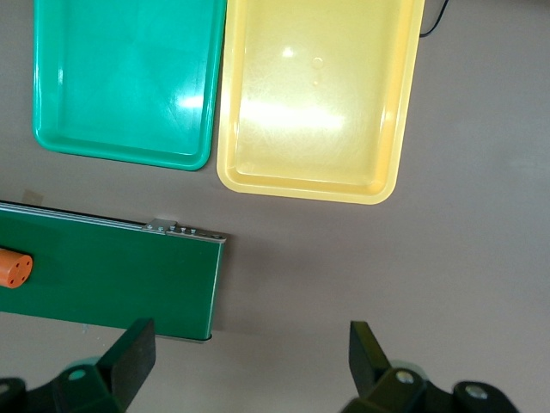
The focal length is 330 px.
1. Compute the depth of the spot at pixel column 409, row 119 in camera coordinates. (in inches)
Looks like 20 in.
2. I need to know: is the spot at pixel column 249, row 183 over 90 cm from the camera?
no
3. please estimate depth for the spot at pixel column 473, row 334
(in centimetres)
About 57 cm.
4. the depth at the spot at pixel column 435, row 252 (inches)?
Estimated at 21 in.
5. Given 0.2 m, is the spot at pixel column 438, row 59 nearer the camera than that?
no
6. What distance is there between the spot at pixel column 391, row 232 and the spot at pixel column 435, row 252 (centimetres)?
Around 8 cm.
